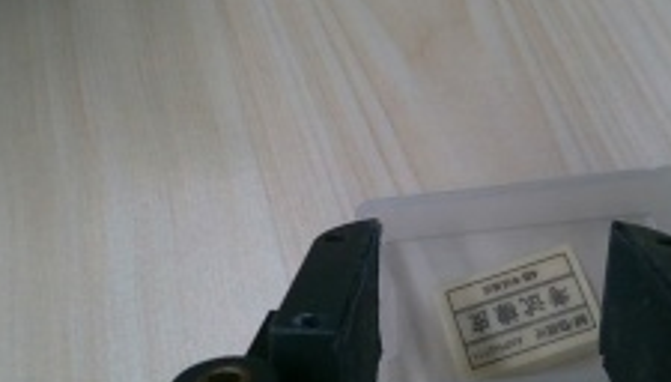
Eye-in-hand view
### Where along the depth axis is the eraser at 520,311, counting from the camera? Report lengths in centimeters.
approximately 13.1 cm

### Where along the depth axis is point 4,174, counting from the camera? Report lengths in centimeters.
approximately 19.6 cm

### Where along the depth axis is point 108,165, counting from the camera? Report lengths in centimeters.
approximately 19.0 cm

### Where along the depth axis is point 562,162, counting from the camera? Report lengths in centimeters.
approximately 15.9 cm

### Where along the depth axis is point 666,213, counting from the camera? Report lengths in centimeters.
approximately 14.6 cm

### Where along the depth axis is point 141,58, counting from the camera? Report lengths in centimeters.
approximately 20.6 cm

